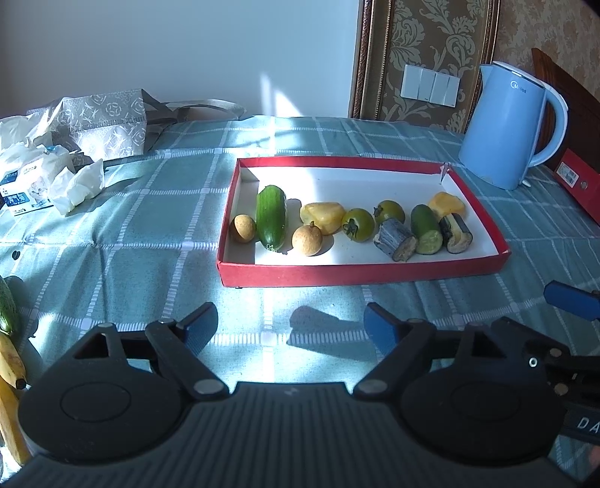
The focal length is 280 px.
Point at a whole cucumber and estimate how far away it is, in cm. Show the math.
Position in the image: (270, 217)
Edge pixels: (255, 218), (286, 218)
Apparent size = 286 - 255 = 31 px
True size ≈ 3.0 cm
Depth = focal length · true size / apparent size = 280 · 3.0 / 31 = 27.1 cm
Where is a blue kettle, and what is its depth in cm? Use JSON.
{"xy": [506, 127], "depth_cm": 35.9}
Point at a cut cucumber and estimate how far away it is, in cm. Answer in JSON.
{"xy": [425, 229], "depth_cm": 26.6}
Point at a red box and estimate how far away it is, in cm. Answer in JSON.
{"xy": [359, 273], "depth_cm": 23.7}
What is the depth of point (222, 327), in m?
0.217
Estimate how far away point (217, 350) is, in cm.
20.2
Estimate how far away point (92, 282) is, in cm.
23.6
